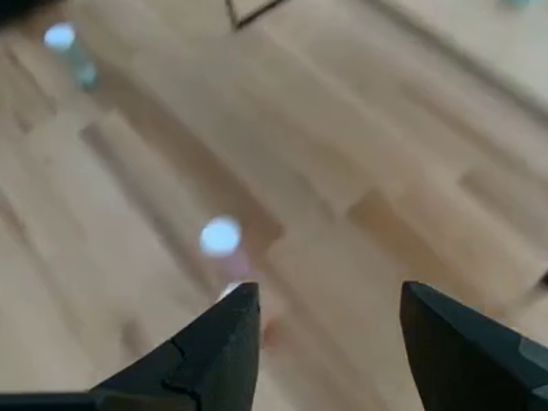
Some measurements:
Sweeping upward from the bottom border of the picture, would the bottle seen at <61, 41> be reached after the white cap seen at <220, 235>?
Yes

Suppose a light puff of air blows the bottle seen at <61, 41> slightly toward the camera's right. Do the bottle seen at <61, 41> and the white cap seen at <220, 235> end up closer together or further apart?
Closer together

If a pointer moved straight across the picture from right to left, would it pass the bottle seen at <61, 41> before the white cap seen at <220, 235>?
No

